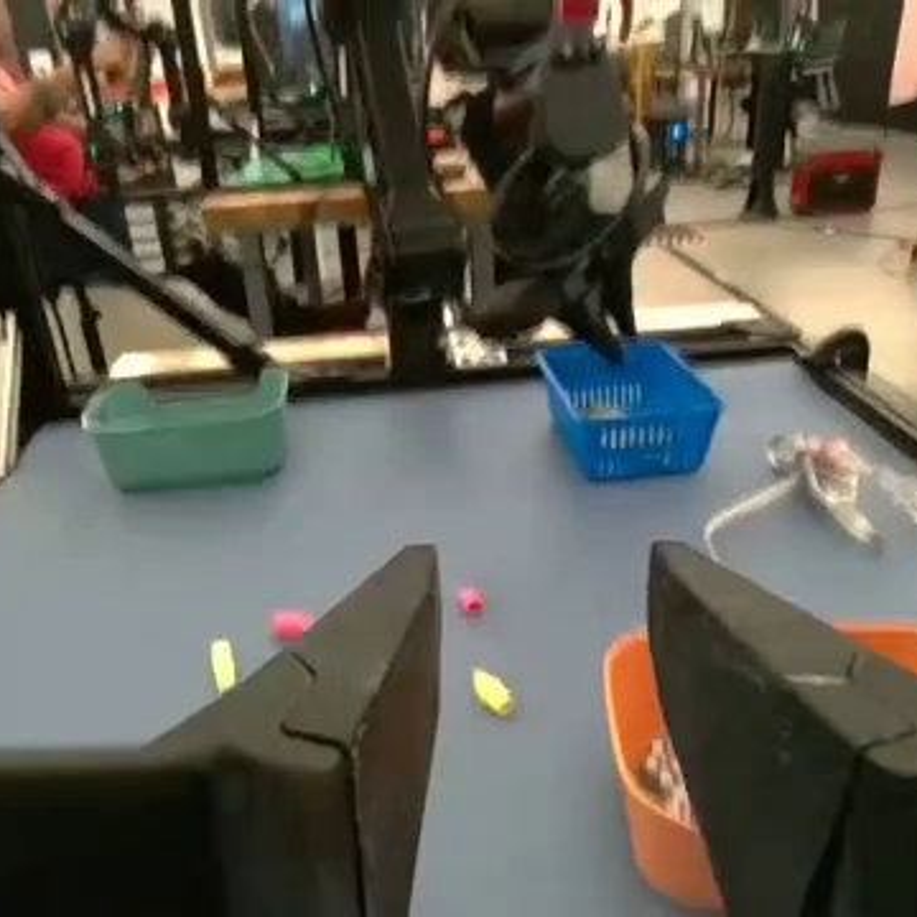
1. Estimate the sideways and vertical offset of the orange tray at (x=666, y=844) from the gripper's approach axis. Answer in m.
Right by 0.061 metres, then down by 0.178 metres.
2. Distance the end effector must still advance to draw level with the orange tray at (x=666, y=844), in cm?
Approx. 13.5 centimetres.
